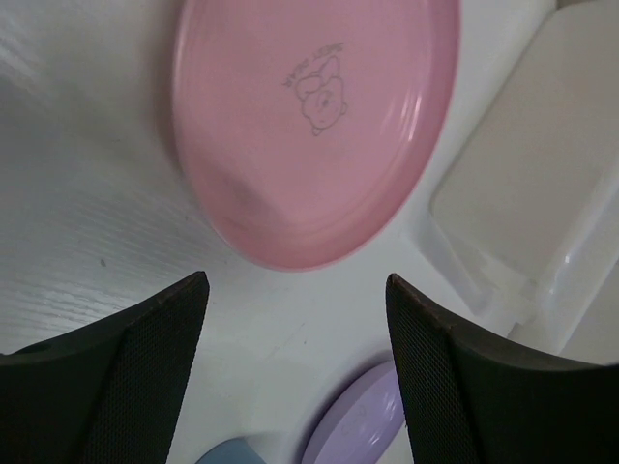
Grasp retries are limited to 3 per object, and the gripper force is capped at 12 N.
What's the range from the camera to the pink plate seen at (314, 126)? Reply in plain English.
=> The picture puts the pink plate seen at (314, 126) at a depth of 22.6 cm.
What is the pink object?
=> It is a shallow pink plate or dish.
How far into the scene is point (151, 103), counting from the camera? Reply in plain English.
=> The depth of point (151, 103) is 16.1 cm.
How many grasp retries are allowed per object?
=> 3 retries
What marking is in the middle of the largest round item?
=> A cartoon animal outline
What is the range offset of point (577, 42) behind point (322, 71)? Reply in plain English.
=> Along the optical axis, point (577, 42) lies beyond point (322, 71) by 11.3 cm.
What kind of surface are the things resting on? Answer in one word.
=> Table
